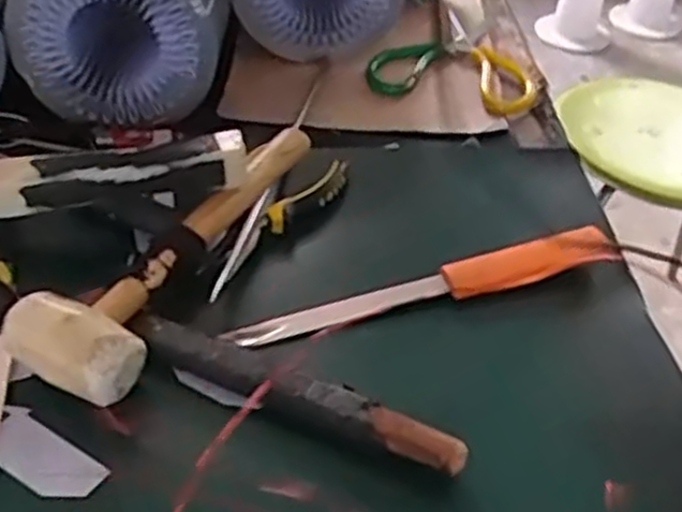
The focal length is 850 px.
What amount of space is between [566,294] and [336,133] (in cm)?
23.4

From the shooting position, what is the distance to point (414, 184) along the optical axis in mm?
648

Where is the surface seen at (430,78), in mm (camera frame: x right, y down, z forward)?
(81, -160, 768)

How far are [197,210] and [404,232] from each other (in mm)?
157

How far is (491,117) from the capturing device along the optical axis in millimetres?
725

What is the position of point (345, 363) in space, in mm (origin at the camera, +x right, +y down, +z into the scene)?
(3, 66, 530)

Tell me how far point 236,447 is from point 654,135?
3.390 feet

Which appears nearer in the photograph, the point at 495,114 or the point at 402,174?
the point at 402,174

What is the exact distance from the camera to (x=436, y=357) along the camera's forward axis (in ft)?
1.82

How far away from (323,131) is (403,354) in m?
0.23

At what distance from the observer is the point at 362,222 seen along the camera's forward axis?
615mm

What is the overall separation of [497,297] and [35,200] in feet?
1.01

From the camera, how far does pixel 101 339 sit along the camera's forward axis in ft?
1.50

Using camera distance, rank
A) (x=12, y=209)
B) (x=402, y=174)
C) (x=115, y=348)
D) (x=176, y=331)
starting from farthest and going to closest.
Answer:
(x=402, y=174) > (x=12, y=209) > (x=176, y=331) > (x=115, y=348)

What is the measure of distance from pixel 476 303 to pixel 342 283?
0.10 m

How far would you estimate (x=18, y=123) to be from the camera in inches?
27.81

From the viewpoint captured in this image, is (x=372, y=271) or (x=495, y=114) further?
(x=495, y=114)

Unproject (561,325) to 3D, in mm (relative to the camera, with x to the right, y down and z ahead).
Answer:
(149, 47, 577)

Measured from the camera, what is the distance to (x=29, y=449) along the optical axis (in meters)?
0.46

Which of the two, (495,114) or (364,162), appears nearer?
(364,162)

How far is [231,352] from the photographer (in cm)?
49.4

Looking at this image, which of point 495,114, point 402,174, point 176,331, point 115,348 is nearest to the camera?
point 115,348

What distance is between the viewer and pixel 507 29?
86.1cm
